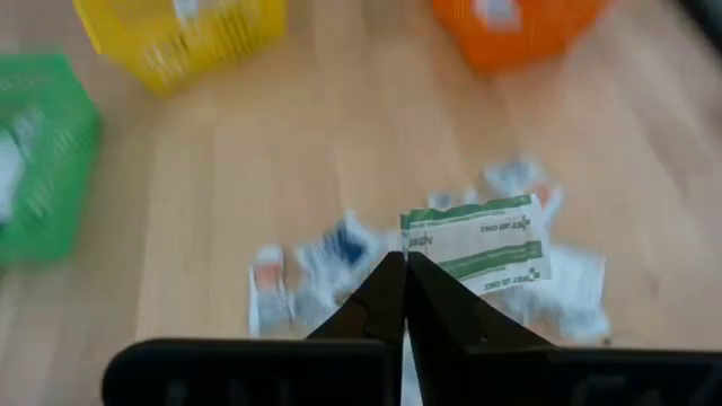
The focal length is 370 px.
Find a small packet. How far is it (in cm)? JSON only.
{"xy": [269, 299], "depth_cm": 23.0}
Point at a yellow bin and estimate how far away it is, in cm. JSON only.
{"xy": [174, 38], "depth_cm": 27.3}
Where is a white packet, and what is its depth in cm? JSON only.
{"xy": [562, 299], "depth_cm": 22.3}
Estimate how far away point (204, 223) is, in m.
0.259
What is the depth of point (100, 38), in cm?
27.3
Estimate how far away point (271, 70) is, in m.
0.322
